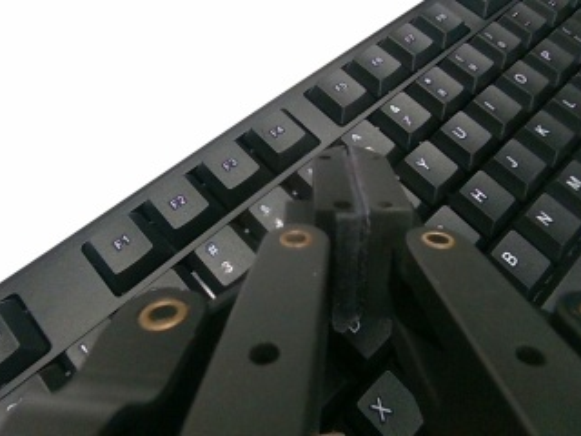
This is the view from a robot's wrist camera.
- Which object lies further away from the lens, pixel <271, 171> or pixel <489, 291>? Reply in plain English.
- It would be pixel <271, 171>.
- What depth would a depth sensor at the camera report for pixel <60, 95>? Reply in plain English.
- Around 16.0 centimeters.
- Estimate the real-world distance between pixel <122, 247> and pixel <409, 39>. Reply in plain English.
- Straight line: 12.3 centimeters.
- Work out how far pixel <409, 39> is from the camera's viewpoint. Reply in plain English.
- It's 14.5 centimeters away.
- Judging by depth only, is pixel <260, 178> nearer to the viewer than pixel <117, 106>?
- yep
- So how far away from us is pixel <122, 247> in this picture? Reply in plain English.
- Roughly 11.0 centimeters from the viewpoint.
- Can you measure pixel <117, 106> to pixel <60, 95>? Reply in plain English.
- It's about 2.3 centimeters.
